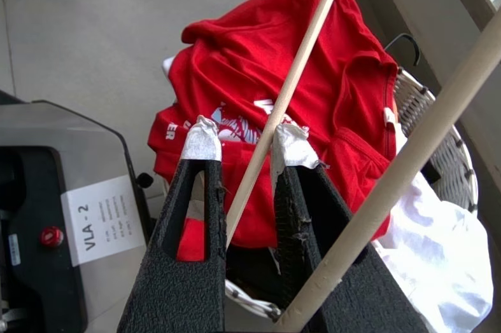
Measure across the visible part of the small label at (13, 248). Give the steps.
True size ≈ 4.3 cm
Endpoints: (12, 234), (16, 265)
Size in pixels = √((16 - 12)² + (265 - 234)²) = 31 px
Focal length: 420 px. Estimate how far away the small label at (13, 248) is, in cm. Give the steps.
Distance from the camera = focal length × true size / size in pixels = 420 × 4.3 / 31 = 58.3 cm
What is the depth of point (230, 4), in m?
1.013
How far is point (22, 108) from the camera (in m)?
0.646
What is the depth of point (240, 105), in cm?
46.0
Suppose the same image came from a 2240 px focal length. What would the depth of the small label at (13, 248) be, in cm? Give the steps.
Distance from the camera = focal length × true size / size in pixels = 2240 × 4.3 / 31 = 310.7 cm
